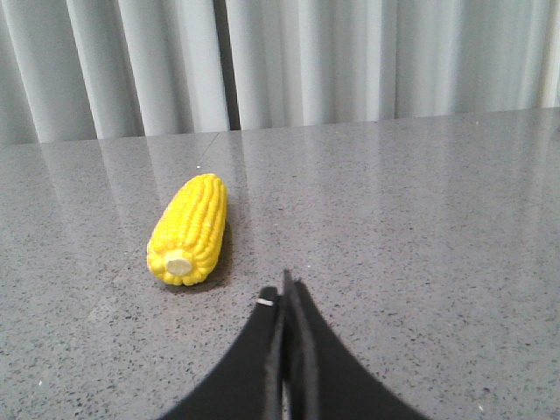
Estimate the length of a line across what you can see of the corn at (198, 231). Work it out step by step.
True span: about 5.1 cm
Edges: (162, 216), (222, 241)
Apparent span = sqrt((222 - 162)^2 + (241 - 216)^2) = 65 px
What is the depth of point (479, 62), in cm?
72.0
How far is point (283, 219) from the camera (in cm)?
40.8
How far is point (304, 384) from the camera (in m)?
0.07
